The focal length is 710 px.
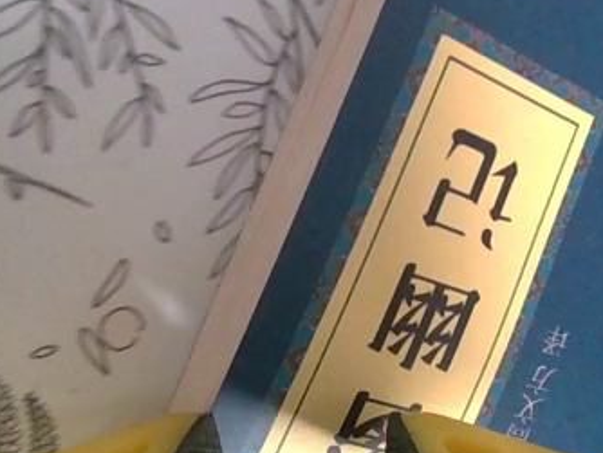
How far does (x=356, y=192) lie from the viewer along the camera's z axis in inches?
3.58

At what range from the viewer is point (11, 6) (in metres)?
0.076

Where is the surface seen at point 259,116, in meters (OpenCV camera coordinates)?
(-0.006, -0.015, 0.092)

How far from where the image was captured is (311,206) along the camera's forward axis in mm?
92

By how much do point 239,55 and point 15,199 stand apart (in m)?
0.033

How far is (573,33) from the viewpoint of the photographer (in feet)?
0.315

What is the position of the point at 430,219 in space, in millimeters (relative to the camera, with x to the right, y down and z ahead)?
(17, -1, 93)

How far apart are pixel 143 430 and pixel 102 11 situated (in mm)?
50

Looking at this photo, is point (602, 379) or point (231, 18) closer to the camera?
point (231, 18)

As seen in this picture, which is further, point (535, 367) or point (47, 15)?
point (535, 367)

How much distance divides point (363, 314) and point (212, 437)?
2.6 cm

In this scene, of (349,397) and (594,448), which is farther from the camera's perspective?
(594,448)

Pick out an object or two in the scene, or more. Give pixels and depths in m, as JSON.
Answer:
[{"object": "gold label", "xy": [459, 277], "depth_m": 0.096}]

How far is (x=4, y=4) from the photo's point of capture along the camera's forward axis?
7.5cm

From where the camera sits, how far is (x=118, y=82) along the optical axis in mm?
83

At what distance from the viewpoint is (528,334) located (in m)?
0.105

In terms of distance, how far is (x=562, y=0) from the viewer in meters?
0.095

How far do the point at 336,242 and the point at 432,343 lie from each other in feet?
0.066
